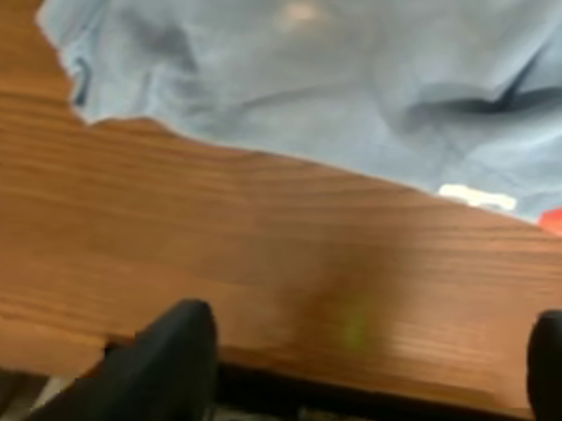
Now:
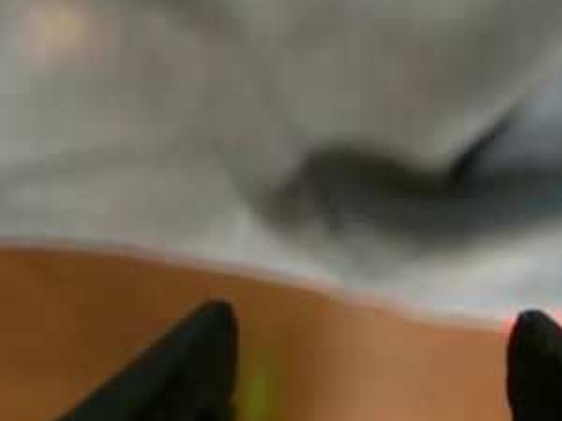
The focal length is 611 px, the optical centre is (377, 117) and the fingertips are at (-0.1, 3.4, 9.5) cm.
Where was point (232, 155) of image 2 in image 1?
[379, 90]
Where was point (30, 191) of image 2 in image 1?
[258, 113]
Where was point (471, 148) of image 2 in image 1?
[516, 83]
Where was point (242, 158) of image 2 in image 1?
[385, 91]
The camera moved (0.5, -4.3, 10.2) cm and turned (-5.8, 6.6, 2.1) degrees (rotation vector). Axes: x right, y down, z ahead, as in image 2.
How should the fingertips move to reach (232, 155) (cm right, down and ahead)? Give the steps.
Same point in image 1: (379, 90)
Lens distortion: small
Without the rotation = (379, 90) rotated by (5.8, -6.6, -2.1) degrees = (306, 28)
Parallax in y = 28 - 155 = -127 px
Pixels from centre = 28 - 117 = -89 px
Depth = (focal length × move down - pixels from centre × move ahead) / parallax = (611 × (-4.3) - (-89) × 10.2) / (-127) = (-2627.3 - (-907.8)) / (-127) = -1719.5 / (-127) = 13.5 cm
Right of the camera = (x - centre x) × depth / focal length = (232 - 377) × 13.5 / 611 = -3.2 cm
Down from the camera = (y - centre y) × depth / focal length = (155 - 117) × 13.5 / 611 = 0.8 cm
From the fingertips = (right, down, depth) - fingertips = (-3.2, 0.8, 13.5) - (-0.1, 3.4, 9.5) = (-3.1, -2.6, 4.0) cm
Is that point where the fingertips would close? no
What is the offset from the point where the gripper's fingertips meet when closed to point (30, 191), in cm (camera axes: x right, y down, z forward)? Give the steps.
Same point in image 1: (258, 113)
Lens distortion: small
Without the rotation = (258, 113) rotated by (5.8, -6.6, -2.1) degrees = (181, 56)
Parallax in x = 181 - 30 = 151 px
Pixels from centre = 181 - 377 = -196 px
Depth = (focal length × move right - pixels from centre × move ahead) / parallax = (611 × 0.5 - (-196) × 10.2) / 151 = (305.5 - (-1999.2)) / 151 = 2304.7 / 151 = 15.3 cm
Right of the camera = (x - centre x) × depth / focal length = (30 - 377) × 15.3 / 611 = -8.7 cm
Down from the camera = (y - centre y) × depth / focal length = (191 - 117) × 15.3 / 611 = 1.9 cm
From the fingertips = (right, down, depth) - fingertips = (-8.7, 1.9, 15.3) - (-0.1, 3.4, 9.5) = (-8.6, -1.5, 5.8) cm
Is that point where the fingertips would close? no
